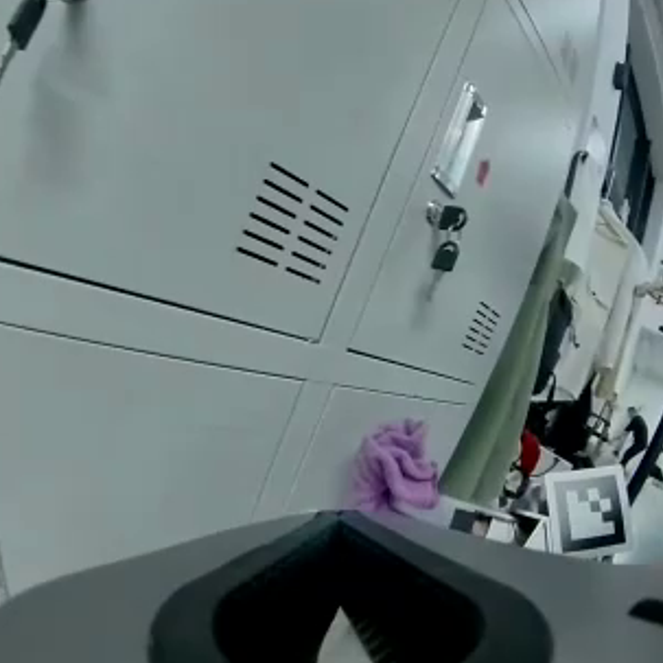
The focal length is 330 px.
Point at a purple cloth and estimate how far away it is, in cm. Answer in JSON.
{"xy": [394, 478], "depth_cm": 24.8}
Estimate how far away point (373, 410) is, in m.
0.325
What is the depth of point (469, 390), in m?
0.441
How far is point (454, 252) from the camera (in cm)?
25.3
